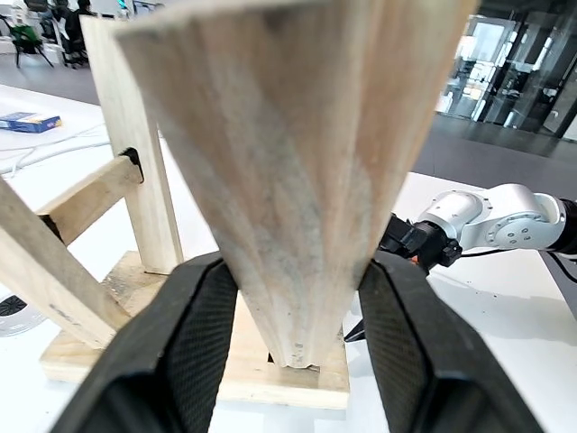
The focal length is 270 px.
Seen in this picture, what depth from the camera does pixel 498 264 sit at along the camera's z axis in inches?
16.50

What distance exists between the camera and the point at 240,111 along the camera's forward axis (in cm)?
4.5

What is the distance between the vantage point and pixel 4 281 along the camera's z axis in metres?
0.133

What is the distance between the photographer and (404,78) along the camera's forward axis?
4.3 cm

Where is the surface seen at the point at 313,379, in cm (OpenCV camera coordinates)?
(1.5, 11.1, 21.1)

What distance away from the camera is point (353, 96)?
4.3 centimetres

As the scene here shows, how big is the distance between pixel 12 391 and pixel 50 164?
0.462 m

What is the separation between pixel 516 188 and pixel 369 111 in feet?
1.098

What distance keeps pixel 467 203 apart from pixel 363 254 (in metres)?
0.270

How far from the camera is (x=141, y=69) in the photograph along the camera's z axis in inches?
1.67

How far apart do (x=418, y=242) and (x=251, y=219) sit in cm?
23.6

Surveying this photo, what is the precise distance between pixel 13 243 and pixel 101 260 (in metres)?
0.239

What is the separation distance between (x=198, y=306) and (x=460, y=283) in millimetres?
401

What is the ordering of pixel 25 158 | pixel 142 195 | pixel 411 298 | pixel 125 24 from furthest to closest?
1. pixel 25 158
2. pixel 142 195
3. pixel 411 298
4. pixel 125 24

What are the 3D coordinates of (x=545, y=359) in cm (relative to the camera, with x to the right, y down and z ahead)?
(27.1, 13.3, 29.0)

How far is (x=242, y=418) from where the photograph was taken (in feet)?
0.692

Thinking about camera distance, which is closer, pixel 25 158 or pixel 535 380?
pixel 535 380

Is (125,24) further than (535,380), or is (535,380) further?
(535,380)

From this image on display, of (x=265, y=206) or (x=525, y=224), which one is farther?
(x=525, y=224)

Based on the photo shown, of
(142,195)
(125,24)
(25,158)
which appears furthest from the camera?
(25,158)

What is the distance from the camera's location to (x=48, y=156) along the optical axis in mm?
529

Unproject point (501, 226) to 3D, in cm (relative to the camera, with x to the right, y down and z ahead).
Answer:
(21.5, -0.9, 28.4)

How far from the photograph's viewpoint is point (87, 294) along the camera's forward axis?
156 mm
